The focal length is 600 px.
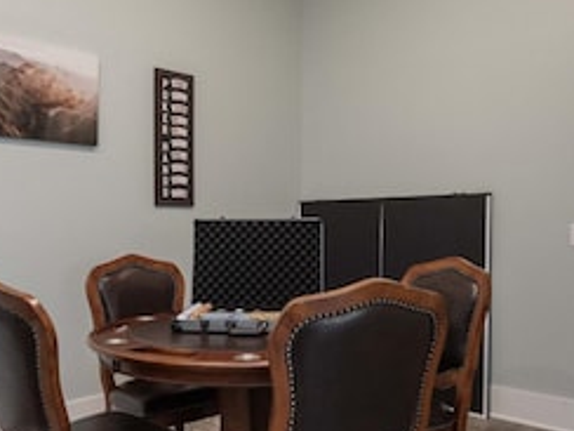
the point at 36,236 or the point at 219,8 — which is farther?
the point at 219,8

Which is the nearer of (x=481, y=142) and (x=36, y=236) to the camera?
(x=36, y=236)

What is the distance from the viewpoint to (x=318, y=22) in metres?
4.69

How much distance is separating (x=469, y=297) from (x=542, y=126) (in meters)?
1.53

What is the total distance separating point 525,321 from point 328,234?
1547 mm

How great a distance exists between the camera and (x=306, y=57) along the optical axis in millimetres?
4755

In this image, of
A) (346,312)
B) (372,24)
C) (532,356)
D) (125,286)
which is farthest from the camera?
(372,24)

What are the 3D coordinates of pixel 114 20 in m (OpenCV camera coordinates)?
(-1.03, -1.15, 3.52)

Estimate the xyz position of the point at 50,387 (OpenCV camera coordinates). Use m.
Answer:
(-0.63, 0.46, 1.55)

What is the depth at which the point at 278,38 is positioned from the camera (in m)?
4.60

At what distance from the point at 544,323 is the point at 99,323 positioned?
250cm

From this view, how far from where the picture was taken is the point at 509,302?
3.65 meters

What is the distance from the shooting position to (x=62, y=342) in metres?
3.26

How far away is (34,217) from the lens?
316cm

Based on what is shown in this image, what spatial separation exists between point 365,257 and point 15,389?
2938 mm

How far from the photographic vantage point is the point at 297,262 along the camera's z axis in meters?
2.36

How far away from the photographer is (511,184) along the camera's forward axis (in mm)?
3654

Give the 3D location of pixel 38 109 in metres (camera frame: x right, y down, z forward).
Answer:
(-1.33, -0.56, 3.16)

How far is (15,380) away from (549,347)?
2.95 meters

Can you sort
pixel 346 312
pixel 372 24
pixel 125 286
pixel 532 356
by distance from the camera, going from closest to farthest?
pixel 346 312 → pixel 125 286 → pixel 532 356 → pixel 372 24

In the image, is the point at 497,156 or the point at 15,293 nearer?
the point at 15,293

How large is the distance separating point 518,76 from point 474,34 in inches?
16.6

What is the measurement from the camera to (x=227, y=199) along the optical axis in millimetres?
4179
